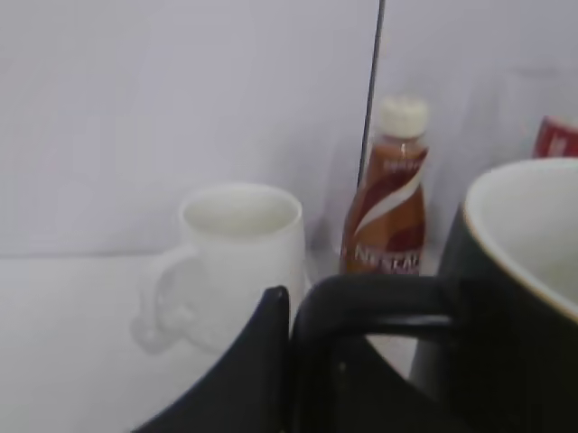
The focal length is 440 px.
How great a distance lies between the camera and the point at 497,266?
0.073 m

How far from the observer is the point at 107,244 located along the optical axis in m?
0.391

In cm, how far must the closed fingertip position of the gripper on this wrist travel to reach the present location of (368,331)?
4.3

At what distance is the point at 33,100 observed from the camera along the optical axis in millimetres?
329

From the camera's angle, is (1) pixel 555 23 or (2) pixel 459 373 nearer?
(2) pixel 459 373

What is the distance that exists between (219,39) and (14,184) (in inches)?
7.81

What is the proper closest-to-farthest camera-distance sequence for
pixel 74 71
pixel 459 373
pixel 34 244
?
pixel 459 373
pixel 74 71
pixel 34 244

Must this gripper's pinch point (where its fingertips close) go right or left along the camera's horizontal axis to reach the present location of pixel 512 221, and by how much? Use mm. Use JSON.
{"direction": "right", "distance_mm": 53}

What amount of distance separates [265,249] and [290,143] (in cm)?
13.0

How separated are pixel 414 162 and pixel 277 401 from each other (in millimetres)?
236

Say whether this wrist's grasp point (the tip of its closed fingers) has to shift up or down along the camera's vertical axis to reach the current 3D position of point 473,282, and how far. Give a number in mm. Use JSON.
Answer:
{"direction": "up", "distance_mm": 18}

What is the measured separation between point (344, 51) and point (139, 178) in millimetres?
193

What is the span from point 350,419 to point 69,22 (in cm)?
33.1

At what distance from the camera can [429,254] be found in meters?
0.420

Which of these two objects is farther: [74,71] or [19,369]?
[74,71]

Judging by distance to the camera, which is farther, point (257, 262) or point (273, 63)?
point (273, 63)

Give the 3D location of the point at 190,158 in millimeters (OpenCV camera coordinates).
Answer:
(-81, -36, 366)

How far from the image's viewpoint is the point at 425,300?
0.080 metres

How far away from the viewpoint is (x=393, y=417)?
6.4 centimetres

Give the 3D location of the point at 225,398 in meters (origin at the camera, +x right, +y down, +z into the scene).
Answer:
(-0.010, 0.030, 0.069)

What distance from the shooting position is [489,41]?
0.353 m

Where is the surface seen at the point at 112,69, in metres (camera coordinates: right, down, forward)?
(-0.129, -0.097, 0.326)

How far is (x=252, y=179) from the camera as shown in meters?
0.382

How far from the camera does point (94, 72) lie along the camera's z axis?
32.6 cm

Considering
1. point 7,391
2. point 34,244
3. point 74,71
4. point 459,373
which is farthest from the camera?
point 34,244

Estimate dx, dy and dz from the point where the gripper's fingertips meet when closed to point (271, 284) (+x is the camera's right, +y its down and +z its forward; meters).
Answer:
(-0.013, 0.021, 0.161)

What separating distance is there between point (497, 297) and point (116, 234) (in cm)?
36.5
